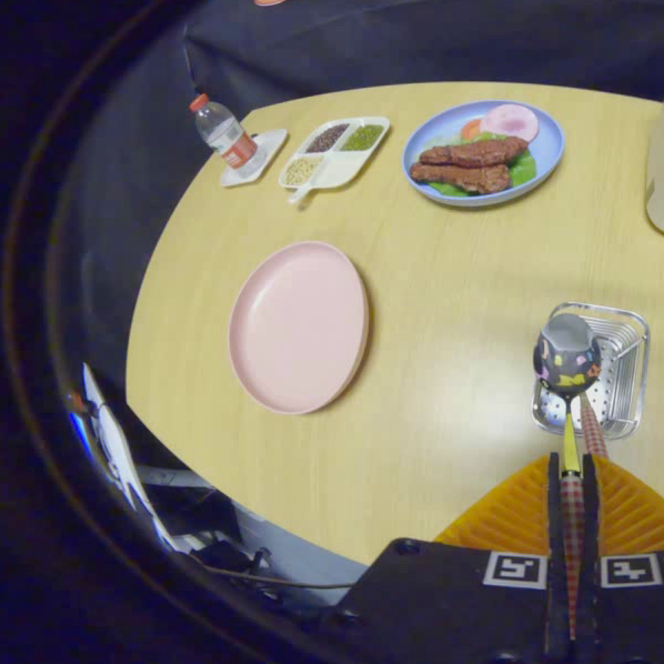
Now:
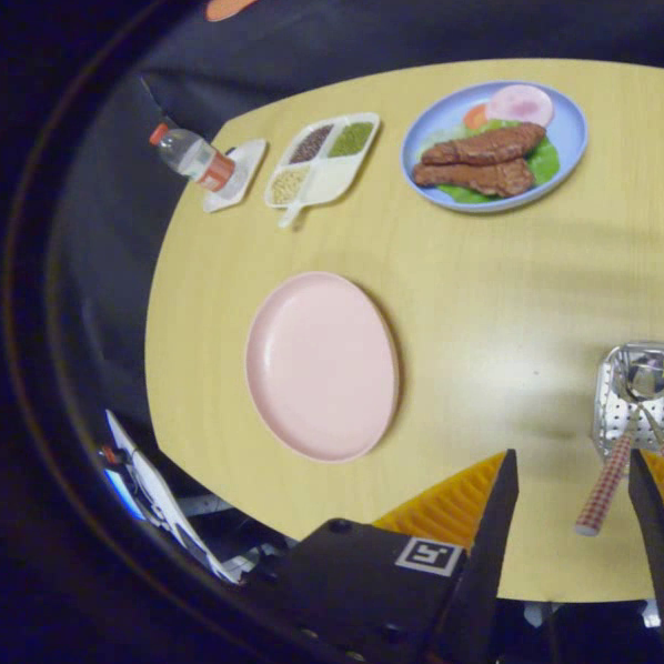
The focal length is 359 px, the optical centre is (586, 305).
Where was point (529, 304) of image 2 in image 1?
[491, 288]
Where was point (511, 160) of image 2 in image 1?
[494, 165]
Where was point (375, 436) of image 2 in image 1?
[334, 393]
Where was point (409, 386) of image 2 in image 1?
[374, 351]
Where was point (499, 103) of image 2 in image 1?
[492, 119]
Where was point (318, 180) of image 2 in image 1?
[328, 168]
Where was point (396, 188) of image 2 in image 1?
[395, 181]
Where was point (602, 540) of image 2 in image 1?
hidden
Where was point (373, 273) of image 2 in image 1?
[362, 251]
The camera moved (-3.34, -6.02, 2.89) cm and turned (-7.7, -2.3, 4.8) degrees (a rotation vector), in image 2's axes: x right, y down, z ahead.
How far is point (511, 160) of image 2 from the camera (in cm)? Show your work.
Same point in image 1: (494, 165)
Lens distortion: too large to triangulate
Depth by eye: about 32.7 cm
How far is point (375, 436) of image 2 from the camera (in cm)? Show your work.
Same point in image 1: (334, 393)
Lens distortion: too large to triangulate
Depth by eye: about 26.5 cm
